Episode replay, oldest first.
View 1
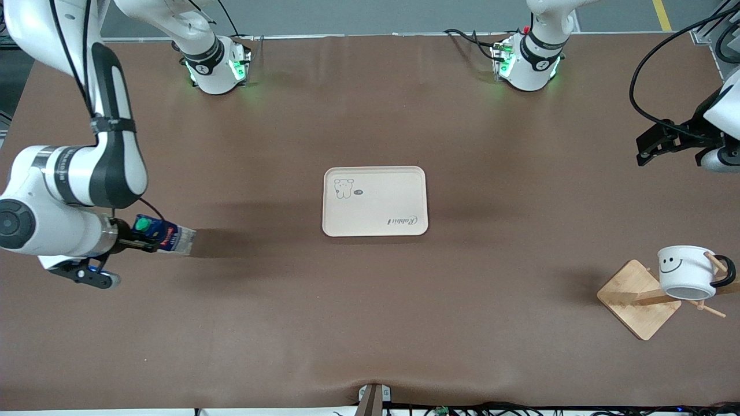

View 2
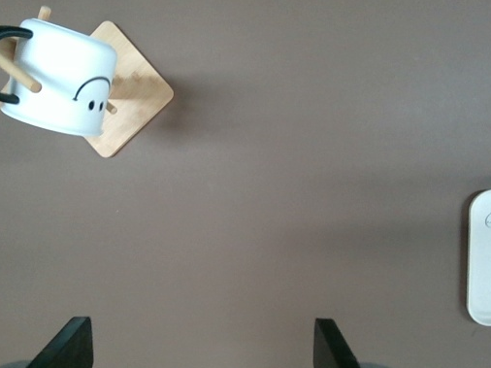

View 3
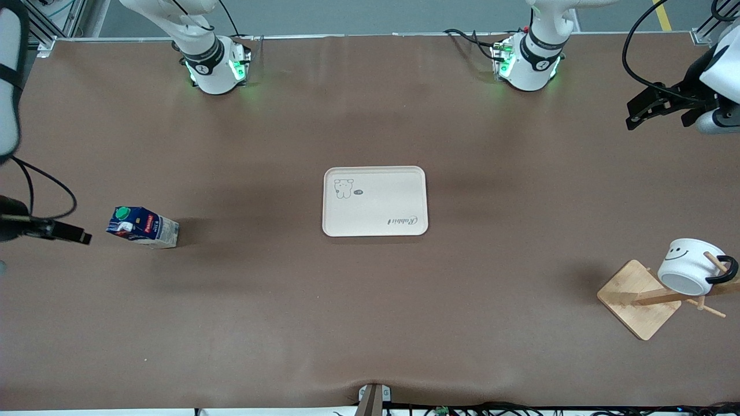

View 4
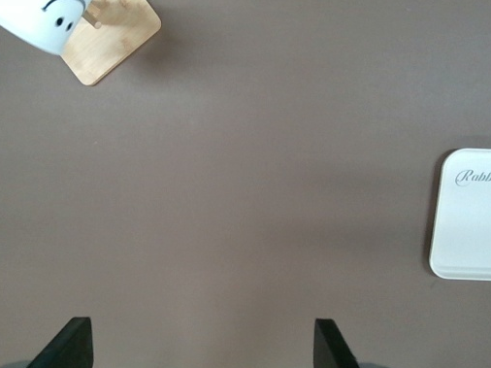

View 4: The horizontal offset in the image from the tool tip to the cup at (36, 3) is 150 millimetres to the left.
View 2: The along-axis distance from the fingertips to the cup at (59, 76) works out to 172 millimetres.
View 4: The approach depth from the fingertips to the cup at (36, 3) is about 168 millimetres.
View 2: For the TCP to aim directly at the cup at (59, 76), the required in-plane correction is 135 millimetres to the left and 151 millimetres up.
